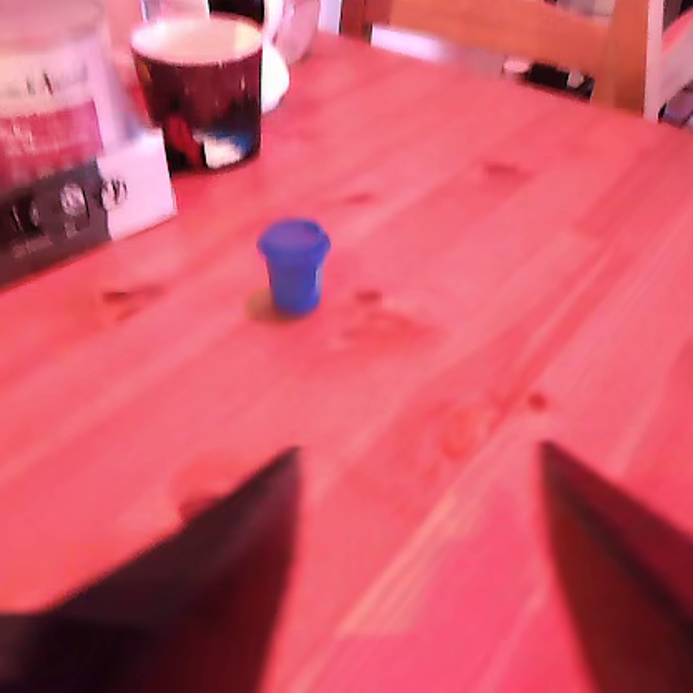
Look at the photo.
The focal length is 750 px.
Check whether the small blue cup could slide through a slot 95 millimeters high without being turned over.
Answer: yes
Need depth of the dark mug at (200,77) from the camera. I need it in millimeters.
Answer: 455 millimeters
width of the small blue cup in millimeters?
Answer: 29 millimeters
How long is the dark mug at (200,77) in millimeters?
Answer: 107 millimeters
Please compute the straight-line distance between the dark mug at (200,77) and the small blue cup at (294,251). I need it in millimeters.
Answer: 165 millimeters
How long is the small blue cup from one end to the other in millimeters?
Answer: 46 millimeters
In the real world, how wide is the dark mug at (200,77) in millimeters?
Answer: 72 millimeters
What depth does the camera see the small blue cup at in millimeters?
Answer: 356 millimeters
